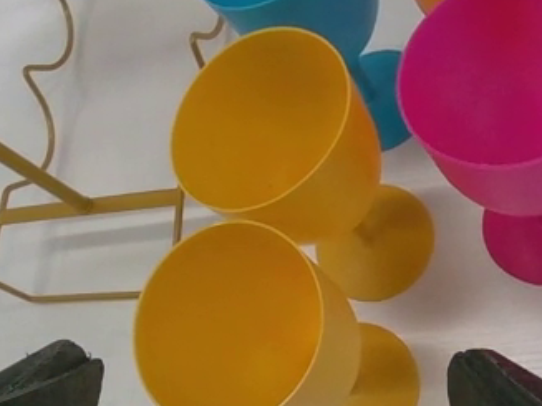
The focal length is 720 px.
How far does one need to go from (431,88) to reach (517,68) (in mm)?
46

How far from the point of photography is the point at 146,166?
53.9 centimetres

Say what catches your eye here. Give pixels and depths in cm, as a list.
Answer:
- pink cup (514, 82): 31.9 cm
- yellow cup (239, 330): 32.7 cm

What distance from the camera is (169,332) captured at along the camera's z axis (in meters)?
0.299

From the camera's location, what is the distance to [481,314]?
1.299ft

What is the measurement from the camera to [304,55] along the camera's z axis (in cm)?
32.0

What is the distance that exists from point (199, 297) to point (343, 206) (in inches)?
2.92

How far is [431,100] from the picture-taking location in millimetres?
297

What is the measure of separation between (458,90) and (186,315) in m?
0.151

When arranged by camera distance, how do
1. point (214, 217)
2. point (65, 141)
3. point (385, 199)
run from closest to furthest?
point (385, 199)
point (214, 217)
point (65, 141)

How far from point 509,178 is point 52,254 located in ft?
1.276

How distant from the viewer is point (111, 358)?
48.9 cm

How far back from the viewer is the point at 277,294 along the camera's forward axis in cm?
32.7

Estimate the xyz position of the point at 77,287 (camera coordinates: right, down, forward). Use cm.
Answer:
(-14.3, 6.3, 52.5)

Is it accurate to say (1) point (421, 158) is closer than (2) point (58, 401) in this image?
No

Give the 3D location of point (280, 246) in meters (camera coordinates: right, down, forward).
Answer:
(0.004, 0.018, 0.288)

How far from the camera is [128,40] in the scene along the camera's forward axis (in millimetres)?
595

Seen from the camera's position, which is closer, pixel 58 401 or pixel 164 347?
pixel 58 401
